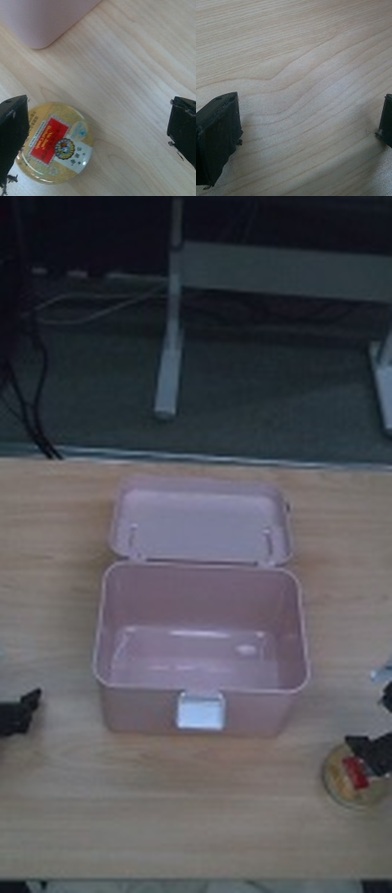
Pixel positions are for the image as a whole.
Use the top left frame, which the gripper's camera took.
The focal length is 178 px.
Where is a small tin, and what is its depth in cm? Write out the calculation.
Pixel: (54, 143)
Edge pixels: (46, 183), (67, 105)
Span in the image = sqrt((67 - 46)^2 + (183 - 105)^2) = 81 px
Real span: about 6.7 cm
Depth = focal length * real span / span in the image = 178 * 6.7 / 81 = 14.7 cm
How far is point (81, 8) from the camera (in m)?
0.178
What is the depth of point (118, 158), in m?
0.179
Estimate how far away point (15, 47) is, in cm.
18.8
